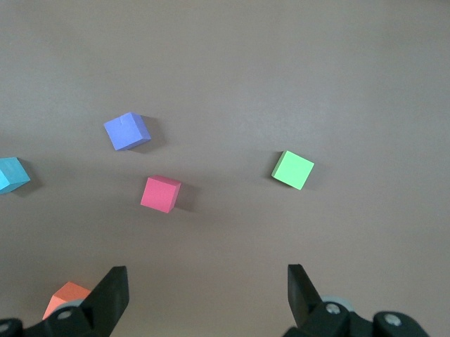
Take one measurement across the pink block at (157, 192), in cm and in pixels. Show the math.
Actual size ≈ 6.6 cm
Edges: (144, 188), (175, 198)
Size in the image = sqrt((175 - 144)^2 + (198 - 188)^2) = 33 px
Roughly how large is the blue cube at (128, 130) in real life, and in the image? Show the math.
Actual size ≈ 7.3 cm
Edges: (110, 139), (144, 124)
Size in the image = sqrt((144 - 110)^2 + (139 - 124)^2) = 37 px
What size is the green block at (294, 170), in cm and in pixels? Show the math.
Actual size ≈ 6.6 cm
Edges: (278, 162), (307, 177)
Size in the image = sqrt((307 - 278)^2 + (177 - 162)^2) = 33 px
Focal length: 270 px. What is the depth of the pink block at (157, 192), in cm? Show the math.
Distance = focal length * actual size / size in the image = 270 * 6.6 / 33 = 54.0 cm
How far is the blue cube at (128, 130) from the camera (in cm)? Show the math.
Distance = focal length * actual size / size in the image = 270 * 7.3 / 37 = 53.3 cm
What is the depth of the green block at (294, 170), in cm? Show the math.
Distance = focal length * actual size / size in the image = 270 * 6.6 / 33 = 54.0 cm
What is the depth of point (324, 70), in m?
0.58
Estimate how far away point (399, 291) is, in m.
0.62
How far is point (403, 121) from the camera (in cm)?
58.1
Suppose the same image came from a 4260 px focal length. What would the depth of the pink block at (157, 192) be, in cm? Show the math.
Distance = focal length * actual size / size in the image = 4260 * 6.6 / 33 = 852.0 cm
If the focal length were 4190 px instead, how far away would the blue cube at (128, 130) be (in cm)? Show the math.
Distance = focal length * actual size / size in the image = 4190 * 7.3 / 37 = 826.7 cm
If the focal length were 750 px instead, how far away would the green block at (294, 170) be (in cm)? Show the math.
Distance = focal length * actual size / size in the image = 750 * 6.6 / 33 = 150.0 cm
